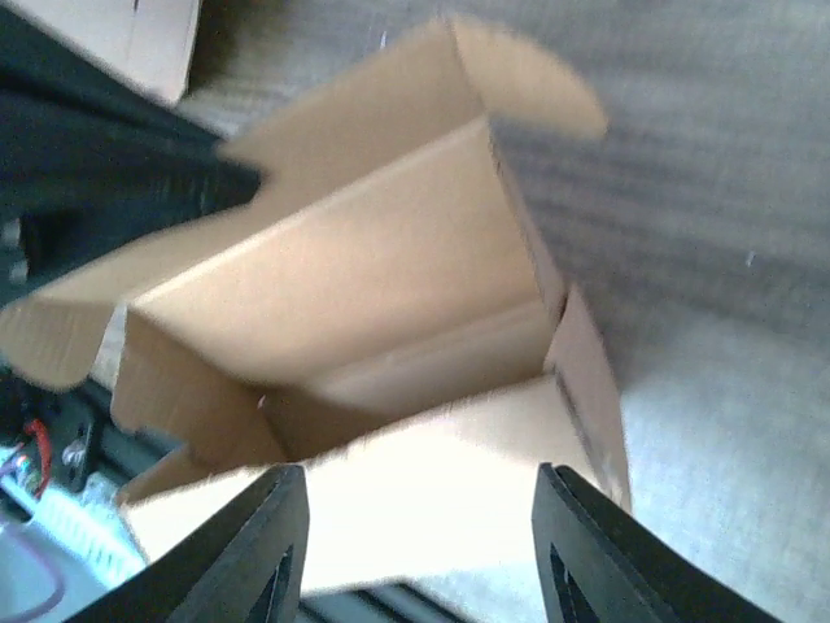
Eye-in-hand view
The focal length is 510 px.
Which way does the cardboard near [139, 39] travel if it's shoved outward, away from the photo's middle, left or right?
Left
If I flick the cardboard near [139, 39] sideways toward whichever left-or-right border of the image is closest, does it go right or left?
Left
